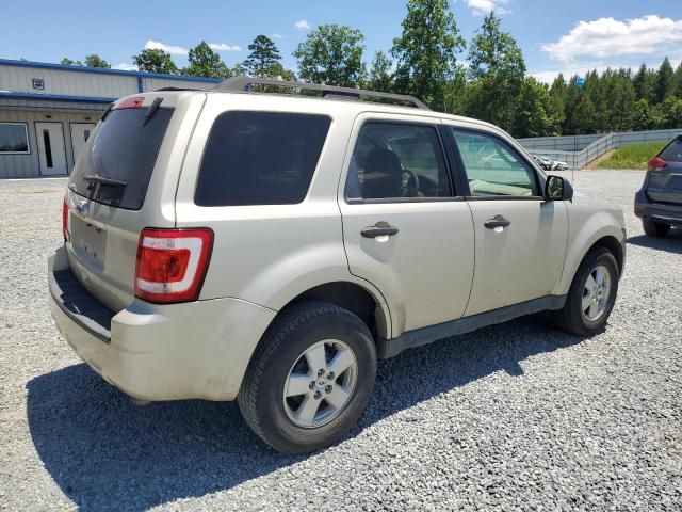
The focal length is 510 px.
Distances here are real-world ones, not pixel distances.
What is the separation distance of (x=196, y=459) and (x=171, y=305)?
3.30 ft

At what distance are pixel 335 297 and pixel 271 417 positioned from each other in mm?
790

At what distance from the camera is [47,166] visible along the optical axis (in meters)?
24.9

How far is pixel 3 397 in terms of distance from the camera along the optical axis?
336cm

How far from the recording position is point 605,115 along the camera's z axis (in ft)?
257

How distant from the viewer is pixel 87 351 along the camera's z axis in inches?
102

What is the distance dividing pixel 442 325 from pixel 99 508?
2207mm

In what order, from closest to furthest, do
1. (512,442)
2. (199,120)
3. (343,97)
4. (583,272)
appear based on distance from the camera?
(199,120), (512,442), (343,97), (583,272)

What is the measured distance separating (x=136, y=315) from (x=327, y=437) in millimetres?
1268

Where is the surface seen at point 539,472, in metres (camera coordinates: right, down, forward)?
(1.06, 1.15, 2.71)

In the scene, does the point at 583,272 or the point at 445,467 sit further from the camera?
the point at 583,272

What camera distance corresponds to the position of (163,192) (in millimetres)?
2312

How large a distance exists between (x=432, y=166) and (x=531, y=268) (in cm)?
119

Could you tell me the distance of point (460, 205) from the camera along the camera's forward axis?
11.1ft

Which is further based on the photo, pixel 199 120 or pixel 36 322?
pixel 36 322

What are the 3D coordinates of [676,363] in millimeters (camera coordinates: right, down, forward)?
(2687, 859, 4070)

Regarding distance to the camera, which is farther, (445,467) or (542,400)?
(542,400)

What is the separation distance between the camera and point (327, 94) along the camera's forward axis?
3389 mm

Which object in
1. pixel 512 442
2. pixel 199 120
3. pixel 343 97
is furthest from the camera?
pixel 343 97

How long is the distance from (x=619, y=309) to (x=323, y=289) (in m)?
3.95

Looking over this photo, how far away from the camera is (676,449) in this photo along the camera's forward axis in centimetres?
293

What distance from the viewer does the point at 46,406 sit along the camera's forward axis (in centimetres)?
325

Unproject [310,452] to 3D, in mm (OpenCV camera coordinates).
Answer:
(-170, 1101, 2844)
